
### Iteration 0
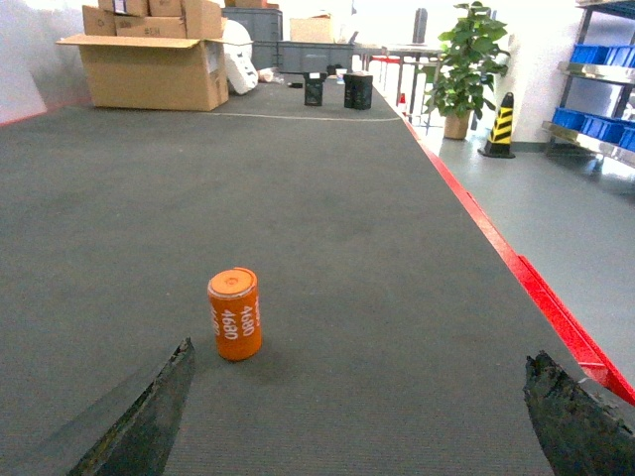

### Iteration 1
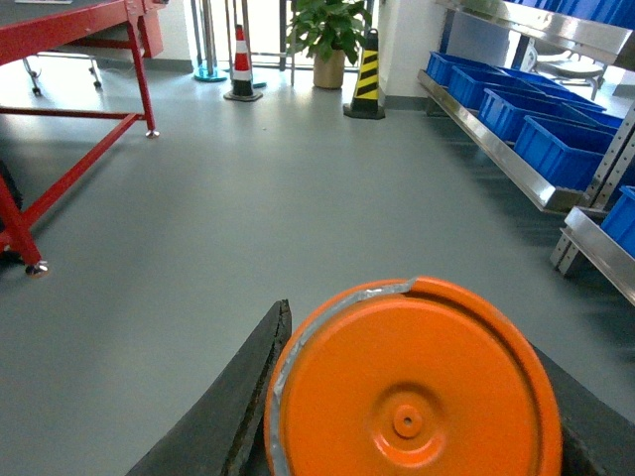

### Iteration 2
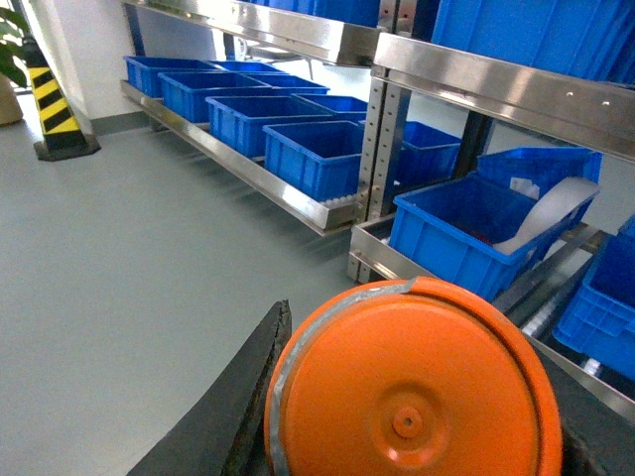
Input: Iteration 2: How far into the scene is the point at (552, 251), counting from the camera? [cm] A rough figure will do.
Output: 142 centimeters.
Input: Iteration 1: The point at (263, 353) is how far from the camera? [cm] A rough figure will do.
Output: 8 centimeters.
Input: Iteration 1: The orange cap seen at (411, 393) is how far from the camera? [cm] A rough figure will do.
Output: 6 centimeters.
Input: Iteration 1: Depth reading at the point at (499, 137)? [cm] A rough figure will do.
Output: 200 centimeters.
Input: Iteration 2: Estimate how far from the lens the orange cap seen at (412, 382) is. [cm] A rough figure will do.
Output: 6 centimeters.
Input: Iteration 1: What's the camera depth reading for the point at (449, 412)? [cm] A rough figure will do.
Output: 6 centimeters.
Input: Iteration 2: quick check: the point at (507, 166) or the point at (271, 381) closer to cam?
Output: The point at (271, 381).
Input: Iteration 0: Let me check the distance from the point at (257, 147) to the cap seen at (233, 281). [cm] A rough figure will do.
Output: 64 centimeters.
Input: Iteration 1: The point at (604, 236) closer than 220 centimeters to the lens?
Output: Yes.
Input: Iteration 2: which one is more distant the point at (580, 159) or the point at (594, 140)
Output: The point at (580, 159).
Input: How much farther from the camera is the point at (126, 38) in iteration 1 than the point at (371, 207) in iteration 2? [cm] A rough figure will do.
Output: 97 centimeters.
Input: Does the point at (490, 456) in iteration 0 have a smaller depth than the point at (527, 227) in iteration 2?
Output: Yes.
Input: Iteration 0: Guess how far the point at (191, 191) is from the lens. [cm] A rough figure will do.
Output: 72 centimeters.
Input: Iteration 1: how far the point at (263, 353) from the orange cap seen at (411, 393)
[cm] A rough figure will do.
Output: 3 centimeters.
